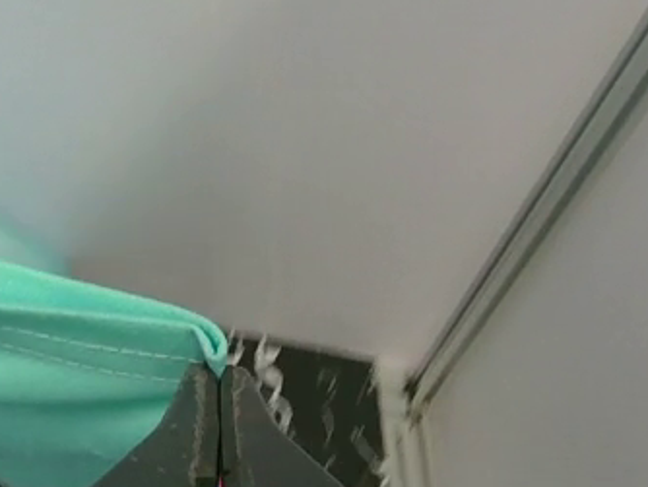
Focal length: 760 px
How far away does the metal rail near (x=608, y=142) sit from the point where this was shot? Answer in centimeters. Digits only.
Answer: 61.9
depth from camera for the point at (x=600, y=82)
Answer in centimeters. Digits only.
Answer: 61.7
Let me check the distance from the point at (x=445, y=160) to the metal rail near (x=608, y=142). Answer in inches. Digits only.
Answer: 4.9
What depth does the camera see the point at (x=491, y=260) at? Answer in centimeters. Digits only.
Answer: 73.8
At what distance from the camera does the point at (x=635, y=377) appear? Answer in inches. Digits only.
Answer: 21.0
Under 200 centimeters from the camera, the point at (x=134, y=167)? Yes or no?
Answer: Yes
